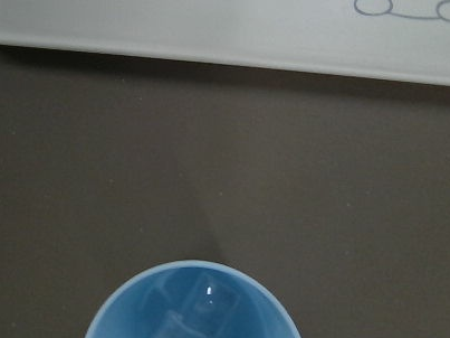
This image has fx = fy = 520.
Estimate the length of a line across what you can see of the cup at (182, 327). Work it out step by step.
Actual size ≈ 6.9 cm
Endpoints: (88, 327), (296, 327)
Apparent size = 296 - 88 = 208 px
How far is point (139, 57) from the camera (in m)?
0.28
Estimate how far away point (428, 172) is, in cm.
25.6
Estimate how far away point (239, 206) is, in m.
0.26
